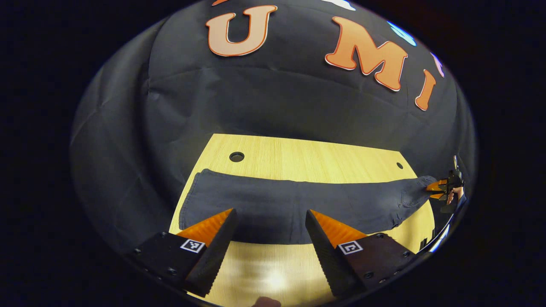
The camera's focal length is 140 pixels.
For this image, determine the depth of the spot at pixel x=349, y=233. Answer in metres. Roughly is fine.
0.08 metres
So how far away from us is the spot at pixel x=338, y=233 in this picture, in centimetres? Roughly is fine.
8 centimetres
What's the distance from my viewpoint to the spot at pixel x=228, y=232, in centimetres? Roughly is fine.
10 centimetres
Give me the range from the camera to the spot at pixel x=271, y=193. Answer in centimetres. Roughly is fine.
17 centimetres
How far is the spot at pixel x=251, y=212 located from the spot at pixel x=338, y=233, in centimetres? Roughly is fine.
10 centimetres
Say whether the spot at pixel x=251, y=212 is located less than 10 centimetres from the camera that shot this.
nope
